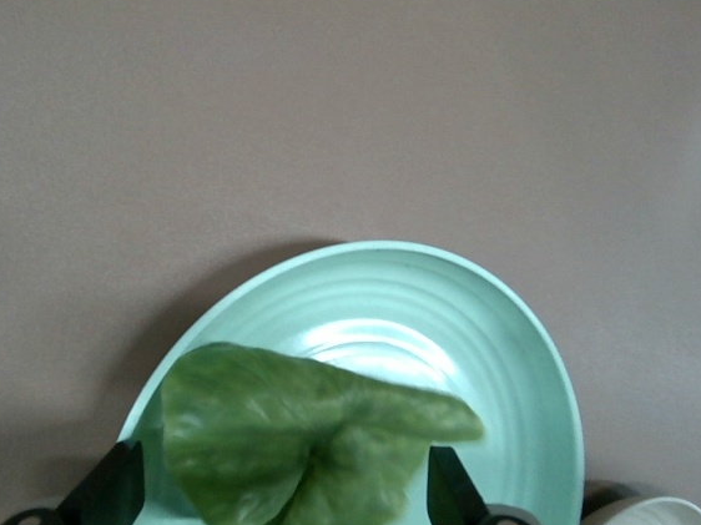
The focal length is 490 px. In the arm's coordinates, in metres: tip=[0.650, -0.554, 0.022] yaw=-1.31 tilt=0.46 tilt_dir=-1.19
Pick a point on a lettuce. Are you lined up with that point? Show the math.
Lettuce: at (302, 449)
Spot straight below the gripper: (286, 468)
Gap right in the image ≈ 0.003 m
Gap up in the image ≈ 0.007 m
Image right, in the arm's axes = (cos(yaw), sin(yaw)) = (cos(-1.31), sin(-1.31)) = (0.258, -0.966)
Image up, in the arm's axes = (-sin(yaw), cos(yaw)) = (0.966, 0.258)
Move = gap right × image right + gap up × image up = 0.003 × (0.258, -0.966) + 0.007 × (0.966, 0.258) = (0.008, -0.001) m
New position = tip + move = (0.650, -0.554) + (0.008, -0.001) = (0.658, -0.555) m
Length of the move = √(0.008² + (-0.001)²) = 0.008 m
Lined up (within 0.02 m)? 0.008 < 0.02, so yes
